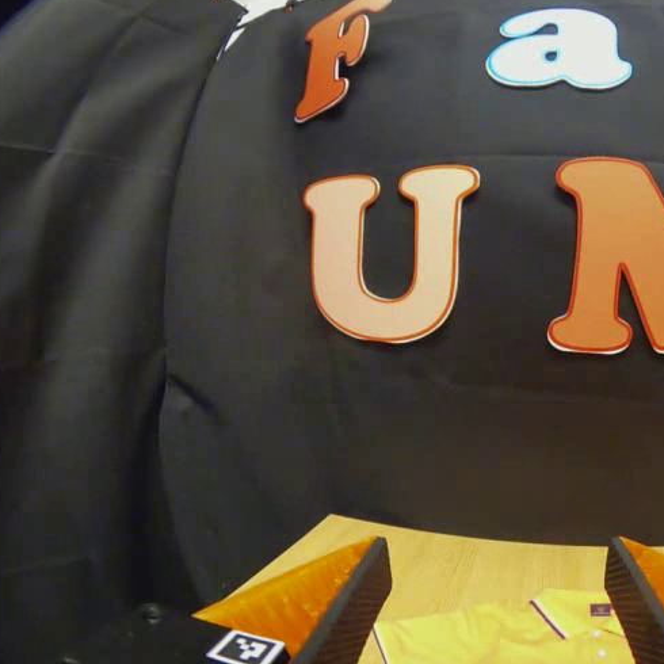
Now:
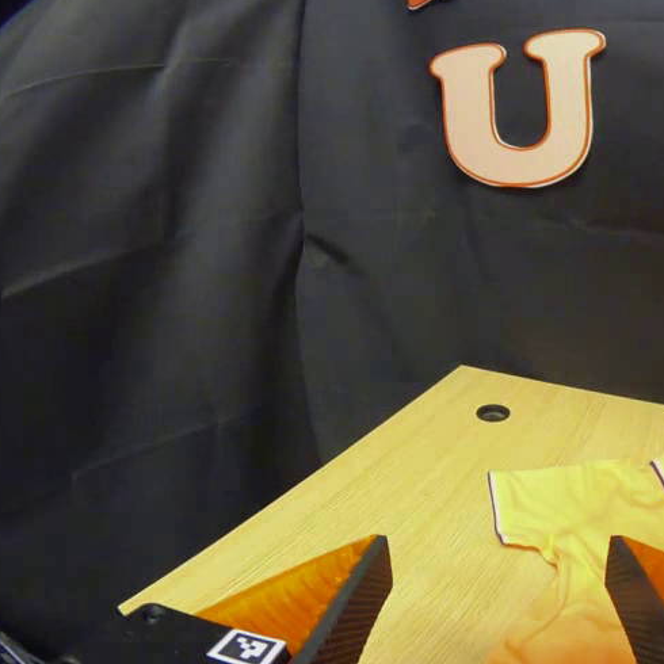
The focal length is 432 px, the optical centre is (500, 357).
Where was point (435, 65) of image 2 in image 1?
[309, 196]
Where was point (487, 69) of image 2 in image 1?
[359, 206]
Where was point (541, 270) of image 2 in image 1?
[403, 423]
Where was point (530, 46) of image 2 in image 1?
[404, 183]
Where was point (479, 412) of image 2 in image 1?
hidden
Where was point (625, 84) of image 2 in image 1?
[494, 229]
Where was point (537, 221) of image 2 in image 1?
[400, 377]
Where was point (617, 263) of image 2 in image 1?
[478, 417]
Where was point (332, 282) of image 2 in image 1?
[196, 428]
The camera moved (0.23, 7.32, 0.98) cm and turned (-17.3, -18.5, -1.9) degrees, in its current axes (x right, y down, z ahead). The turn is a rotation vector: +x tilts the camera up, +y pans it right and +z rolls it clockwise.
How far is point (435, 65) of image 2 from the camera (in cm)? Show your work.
Match in image 1: (309, 196)
Lens distortion: too large to triangulate
Depth by eye: about 61.1 cm
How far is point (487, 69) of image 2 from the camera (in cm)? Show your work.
Match in image 1: (359, 206)
Lens distortion: too large to triangulate
Depth by eye: about 57.9 cm
